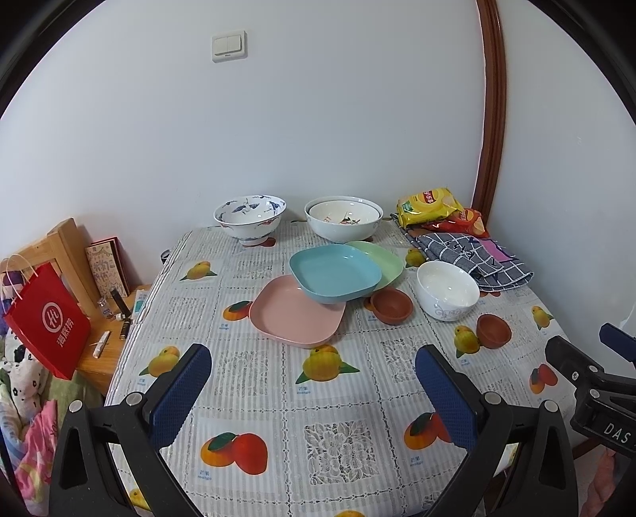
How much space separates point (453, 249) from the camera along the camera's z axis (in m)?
0.502

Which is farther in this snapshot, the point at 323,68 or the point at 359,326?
the point at 323,68

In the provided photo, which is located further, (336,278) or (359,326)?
(336,278)

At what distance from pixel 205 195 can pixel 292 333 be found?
49.1 centimetres

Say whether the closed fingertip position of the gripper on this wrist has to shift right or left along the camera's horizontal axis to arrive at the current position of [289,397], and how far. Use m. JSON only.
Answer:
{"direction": "left", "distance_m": 0.031}

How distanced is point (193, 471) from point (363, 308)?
0.359m

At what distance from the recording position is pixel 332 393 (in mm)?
288

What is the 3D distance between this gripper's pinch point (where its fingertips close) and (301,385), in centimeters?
19.9

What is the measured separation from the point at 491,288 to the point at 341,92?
0.598 metres

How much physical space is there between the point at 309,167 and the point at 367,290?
1.372 feet

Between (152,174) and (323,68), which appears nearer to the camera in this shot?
(323,68)

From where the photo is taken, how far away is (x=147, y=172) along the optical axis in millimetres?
546

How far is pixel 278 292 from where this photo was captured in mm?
425

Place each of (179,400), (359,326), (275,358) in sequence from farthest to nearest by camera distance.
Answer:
(359,326) > (275,358) > (179,400)

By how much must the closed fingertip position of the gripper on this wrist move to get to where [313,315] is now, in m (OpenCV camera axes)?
(-0.002, 0.027, 0.259)

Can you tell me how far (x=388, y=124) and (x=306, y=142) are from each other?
239 millimetres

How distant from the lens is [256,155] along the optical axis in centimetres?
58.2

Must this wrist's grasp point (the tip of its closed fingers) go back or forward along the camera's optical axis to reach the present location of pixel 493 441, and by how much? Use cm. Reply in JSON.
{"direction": "back", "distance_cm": 8.6}

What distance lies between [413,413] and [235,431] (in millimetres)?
222

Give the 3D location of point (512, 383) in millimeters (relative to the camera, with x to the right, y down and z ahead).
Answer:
(311, 167, 262)

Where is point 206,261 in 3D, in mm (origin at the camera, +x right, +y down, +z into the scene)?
(-247, -36, 525)

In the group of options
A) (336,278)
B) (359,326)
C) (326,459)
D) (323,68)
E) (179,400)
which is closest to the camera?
(179,400)

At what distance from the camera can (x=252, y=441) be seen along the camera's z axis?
0.765 feet

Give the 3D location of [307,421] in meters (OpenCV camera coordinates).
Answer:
(-0.008, 0.173, 0.258)

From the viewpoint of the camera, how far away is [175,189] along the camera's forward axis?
0.593 m

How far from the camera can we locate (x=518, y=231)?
1.839 feet

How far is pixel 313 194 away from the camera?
667 millimetres
